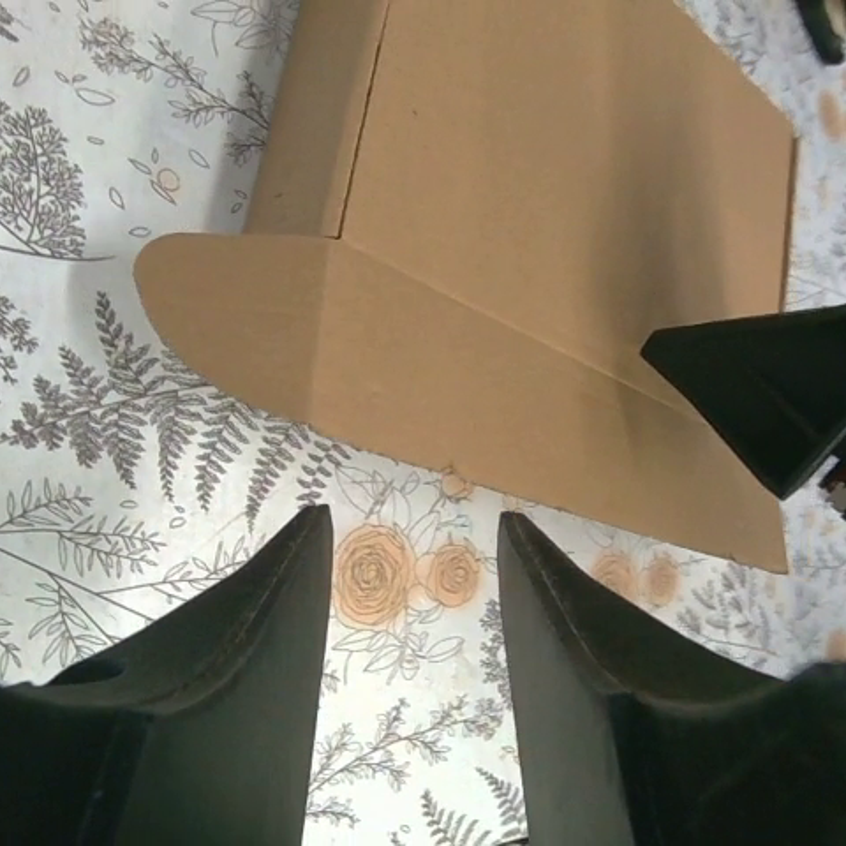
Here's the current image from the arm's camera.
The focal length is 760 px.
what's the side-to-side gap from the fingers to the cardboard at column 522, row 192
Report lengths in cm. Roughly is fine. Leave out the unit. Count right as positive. 3
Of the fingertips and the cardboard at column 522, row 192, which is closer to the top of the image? the cardboard at column 522, row 192
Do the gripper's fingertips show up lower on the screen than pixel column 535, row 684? no
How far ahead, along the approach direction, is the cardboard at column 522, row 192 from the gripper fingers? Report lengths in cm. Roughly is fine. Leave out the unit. 15
